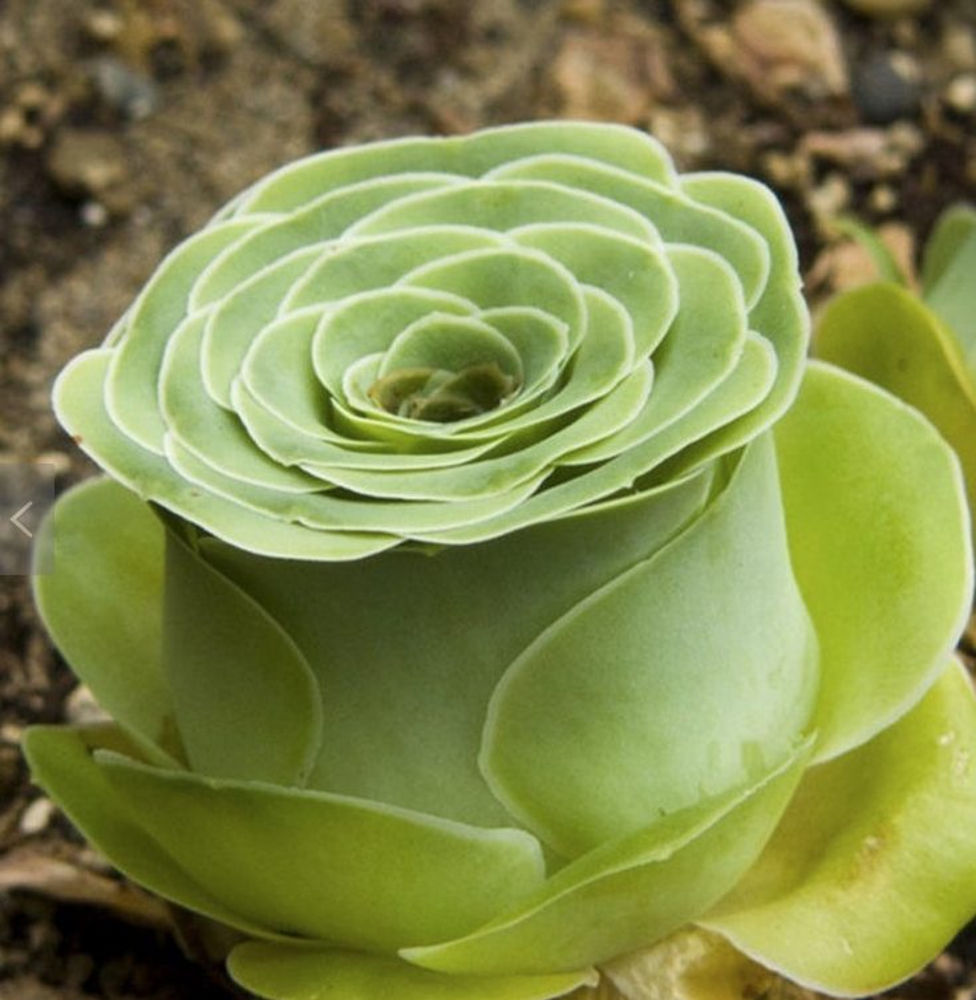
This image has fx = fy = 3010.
What is the depth value of the overlapping leaf layer seen at x=444, y=341?
270 mm

Can you measure the overlapping leaf layer seen at x=444, y=341 to the thick fleshy leaf seen at x=441, y=639?
27 mm

Is the separation between the thick fleshy leaf seen at x=441, y=639 and the camera under 100 mm?
nope

Let me know the depth of pixel x=348, y=488.
254 mm

